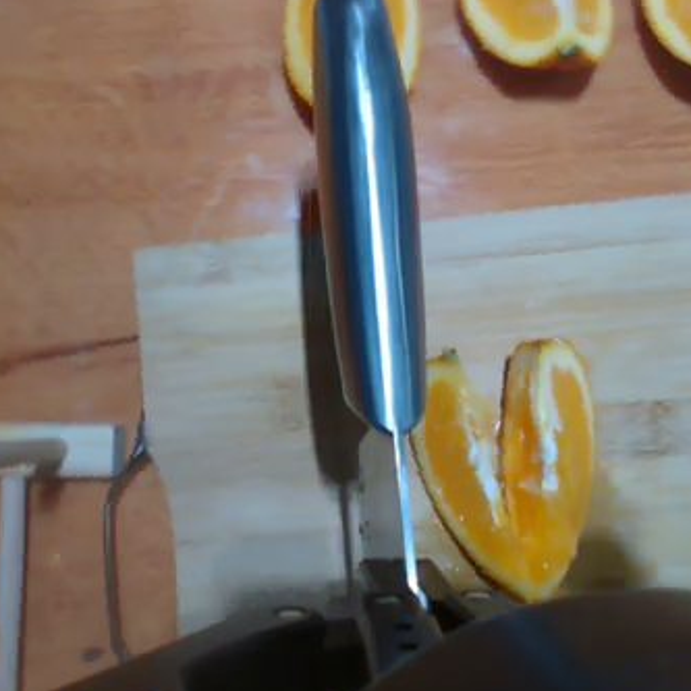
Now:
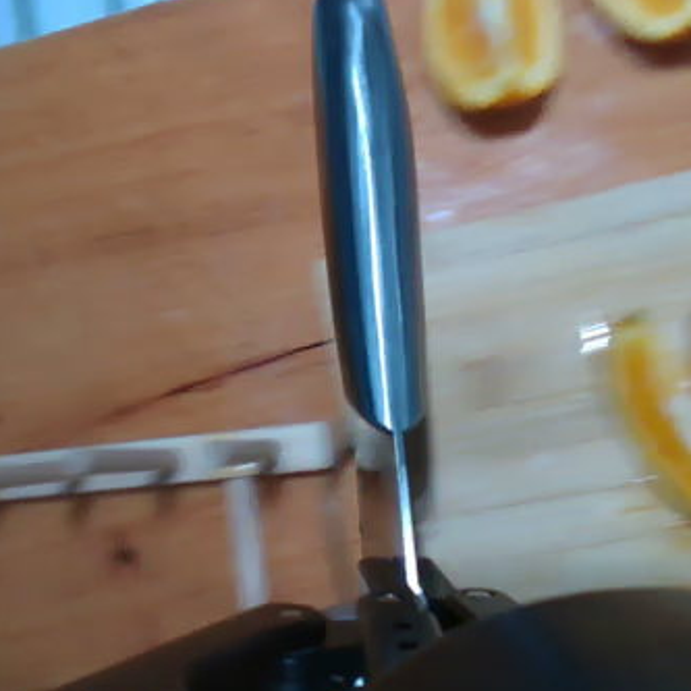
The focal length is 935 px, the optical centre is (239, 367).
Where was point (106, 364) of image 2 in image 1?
out of view
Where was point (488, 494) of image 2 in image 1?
[278, 524]
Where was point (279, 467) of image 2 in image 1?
[62, 470]
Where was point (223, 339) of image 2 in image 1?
[19, 320]
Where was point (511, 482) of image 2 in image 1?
[304, 514]
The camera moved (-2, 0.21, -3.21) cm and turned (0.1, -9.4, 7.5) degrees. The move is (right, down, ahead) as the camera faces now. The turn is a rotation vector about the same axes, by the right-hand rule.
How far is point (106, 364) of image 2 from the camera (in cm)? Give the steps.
Same point in image 1: out of view, so can't triangulate
Depth by eye ≈ 42.7 cm
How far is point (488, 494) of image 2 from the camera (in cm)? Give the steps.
Same point in image 1: (278, 524)
Lens distortion: small
Corrected for the turn = (278, 524) rotated by (-0.1, 9.4, -7.5) degrees = (455, 512)
Shift in x = 455 − 488 = -33 px
Pixels from centre = 455 − 239 = 216 px
Depth = (focal length × move right − pixels from centre × move ahead) / shift = (935 × (-2) − 216 × (-3.21)) / (-33) = (-1870 − (-693.36)) / (-33) = -1176.64 / (-33) = 35.7 cm
